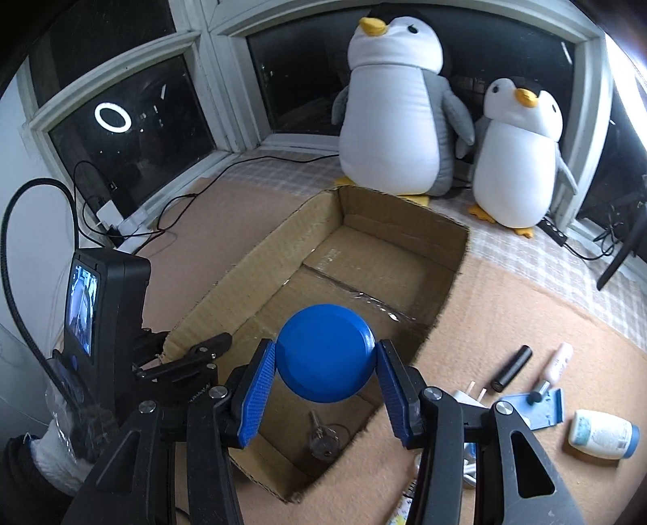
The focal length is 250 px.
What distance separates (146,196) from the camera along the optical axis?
45.9 centimetres

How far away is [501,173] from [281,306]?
1.004 feet

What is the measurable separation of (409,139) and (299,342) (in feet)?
0.90

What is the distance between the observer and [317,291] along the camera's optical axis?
0.854 ft

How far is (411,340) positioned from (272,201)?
301 millimetres

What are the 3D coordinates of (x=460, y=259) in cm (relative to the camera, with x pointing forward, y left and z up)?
(22.3, -13.5, 2.2)

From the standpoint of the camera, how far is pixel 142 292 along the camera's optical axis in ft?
0.34

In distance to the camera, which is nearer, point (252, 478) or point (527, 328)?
point (252, 478)

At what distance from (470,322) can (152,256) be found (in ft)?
1.57

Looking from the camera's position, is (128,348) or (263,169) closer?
(128,348)

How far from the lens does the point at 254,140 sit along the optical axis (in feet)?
1.82

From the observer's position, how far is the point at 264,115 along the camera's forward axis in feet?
1.70

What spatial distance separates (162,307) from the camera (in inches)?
11.34

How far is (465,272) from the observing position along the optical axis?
0.818 ft

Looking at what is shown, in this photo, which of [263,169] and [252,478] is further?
[263,169]

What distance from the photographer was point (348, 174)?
0.36 m

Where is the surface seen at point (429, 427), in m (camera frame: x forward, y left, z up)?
(0.063, -0.032, -0.045)
